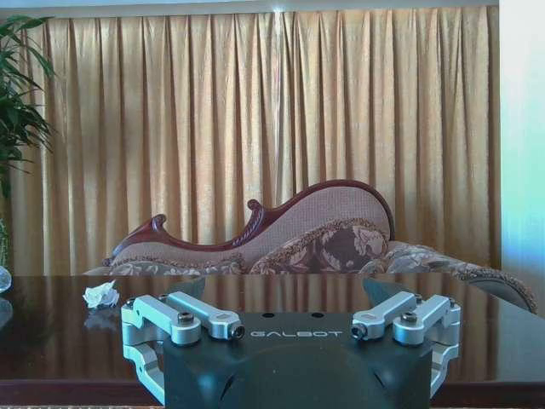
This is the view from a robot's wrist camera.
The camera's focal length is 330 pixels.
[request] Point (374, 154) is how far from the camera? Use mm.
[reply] 2499 millimetres
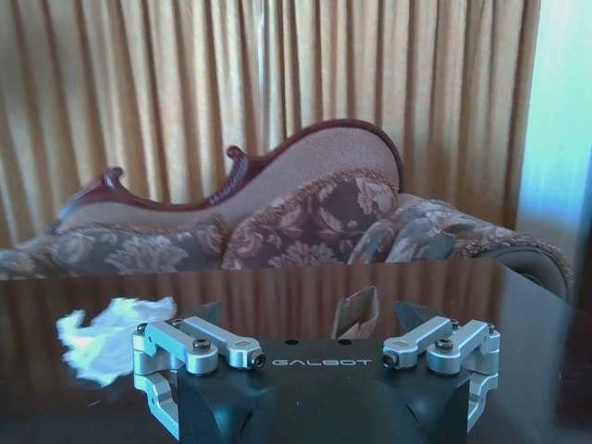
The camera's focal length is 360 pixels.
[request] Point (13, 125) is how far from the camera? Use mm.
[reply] 2080 millimetres
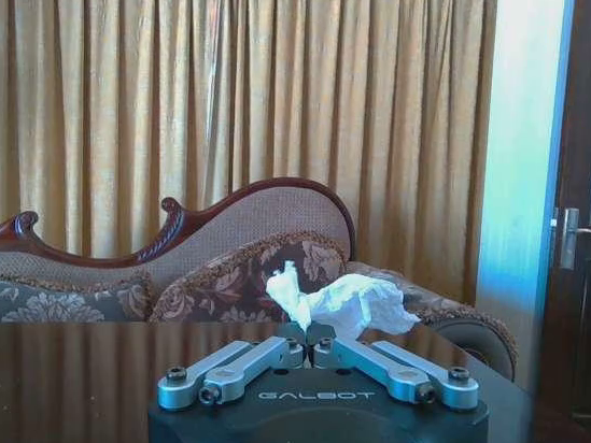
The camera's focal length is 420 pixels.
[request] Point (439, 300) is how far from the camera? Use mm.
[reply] 1150 millimetres
